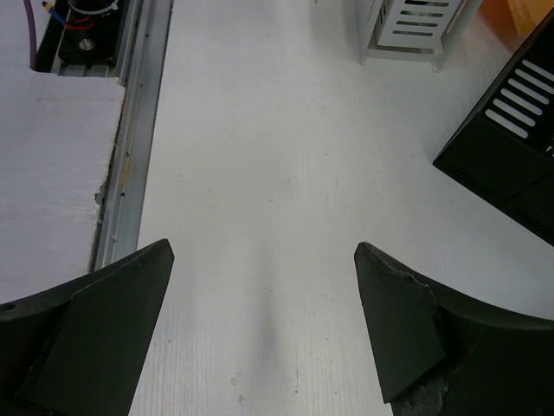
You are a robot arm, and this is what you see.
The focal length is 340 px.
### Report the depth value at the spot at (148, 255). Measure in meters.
0.125

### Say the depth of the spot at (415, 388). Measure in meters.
0.088

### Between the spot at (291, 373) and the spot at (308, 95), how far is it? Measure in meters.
0.320

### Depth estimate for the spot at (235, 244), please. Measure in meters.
0.346

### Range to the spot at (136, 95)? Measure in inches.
16.7

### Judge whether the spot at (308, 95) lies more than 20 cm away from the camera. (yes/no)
Yes.

